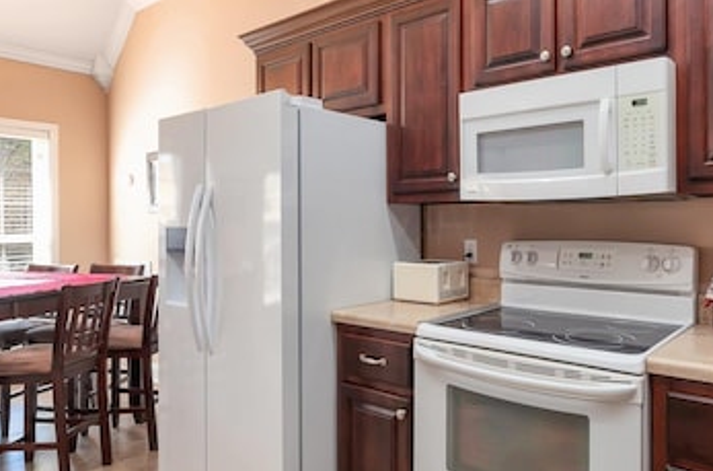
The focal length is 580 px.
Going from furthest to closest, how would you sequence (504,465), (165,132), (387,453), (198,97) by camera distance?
1. (198,97)
2. (165,132)
3. (387,453)
4. (504,465)

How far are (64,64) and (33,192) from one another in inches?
45.2

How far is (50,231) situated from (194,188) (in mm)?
3444

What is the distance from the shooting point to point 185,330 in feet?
8.55

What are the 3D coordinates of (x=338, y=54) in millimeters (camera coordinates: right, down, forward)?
(-74, -861, 2803)

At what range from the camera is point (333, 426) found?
235 centimetres

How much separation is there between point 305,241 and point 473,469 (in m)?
1.01

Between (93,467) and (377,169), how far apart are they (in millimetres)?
2198

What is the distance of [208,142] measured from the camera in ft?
8.09

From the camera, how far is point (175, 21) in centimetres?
472

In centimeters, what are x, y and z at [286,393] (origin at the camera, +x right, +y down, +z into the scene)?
(-24, 58, 218)

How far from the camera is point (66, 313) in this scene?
295 cm

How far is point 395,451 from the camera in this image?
2.12 metres

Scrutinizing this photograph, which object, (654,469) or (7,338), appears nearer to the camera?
(654,469)

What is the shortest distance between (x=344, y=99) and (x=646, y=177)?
1.50 metres

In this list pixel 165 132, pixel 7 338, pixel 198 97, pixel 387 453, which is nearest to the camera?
pixel 387 453

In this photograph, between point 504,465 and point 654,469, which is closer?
point 654,469

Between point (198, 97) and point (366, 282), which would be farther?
point (198, 97)

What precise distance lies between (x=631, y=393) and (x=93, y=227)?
17.1ft

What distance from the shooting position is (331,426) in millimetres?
2342

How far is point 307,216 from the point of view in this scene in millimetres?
2257

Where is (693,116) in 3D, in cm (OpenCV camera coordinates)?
(102, -36, 165)

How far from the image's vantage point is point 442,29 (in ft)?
7.70
